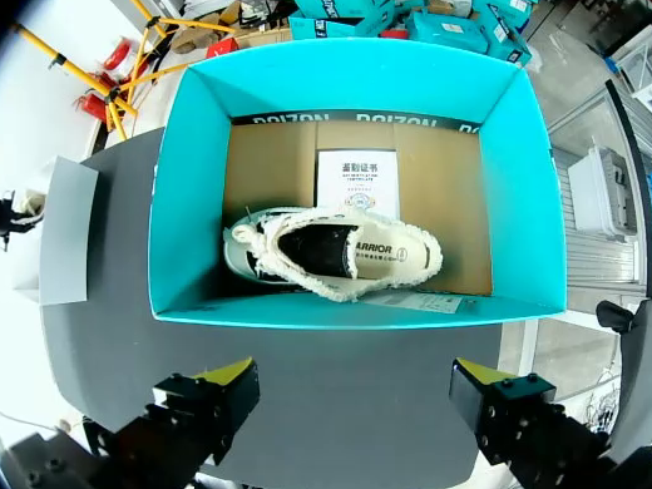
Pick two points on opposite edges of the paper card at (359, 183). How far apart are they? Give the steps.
Physical size ≈ 11.2 cm
Opposite edges: (316, 183), (398, 183)
Apparent size = 398 − 316 = 82 px
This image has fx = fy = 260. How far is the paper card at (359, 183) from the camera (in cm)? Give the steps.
Distance from the camera = focal length × physical size ÷ apparent size = 260 × 11.2 ÷ 82 = 35.5 cm
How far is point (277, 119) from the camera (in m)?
0.330
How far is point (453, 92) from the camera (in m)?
0.264
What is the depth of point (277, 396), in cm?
35.0
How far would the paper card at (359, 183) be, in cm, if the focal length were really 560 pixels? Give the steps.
Distance from the camera = focal length × physical size ÷ apparent size = 560 × 11.2 ÷ 82 = 76.5 cm
